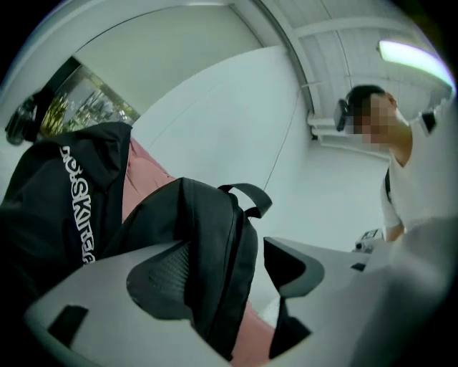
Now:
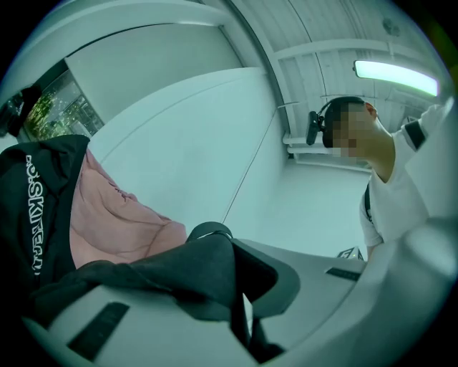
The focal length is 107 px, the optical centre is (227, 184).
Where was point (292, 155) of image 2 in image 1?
[316, 136]
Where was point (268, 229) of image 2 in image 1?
[294, 210]
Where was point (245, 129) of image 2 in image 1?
[276, 111]
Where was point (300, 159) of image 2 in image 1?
[324, 141]
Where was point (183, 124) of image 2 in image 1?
[224, 109]
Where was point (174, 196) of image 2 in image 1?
[219, 180]
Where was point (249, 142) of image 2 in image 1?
[279, 124]
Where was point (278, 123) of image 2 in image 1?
[302, 103]
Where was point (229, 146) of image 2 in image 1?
[263, 129]
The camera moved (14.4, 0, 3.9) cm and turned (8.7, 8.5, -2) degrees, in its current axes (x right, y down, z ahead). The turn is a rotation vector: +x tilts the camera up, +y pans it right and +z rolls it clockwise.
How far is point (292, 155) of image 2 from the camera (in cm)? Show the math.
In image 1: (316, 136)
Lens distortion: too large to triangulate
Estimated depth ≈ 181.9 cm
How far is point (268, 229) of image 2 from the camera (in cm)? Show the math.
In image 1: (294, 210)
Lens distortion: too large to triangulate
Estimated depth ≈ 125.5 cm
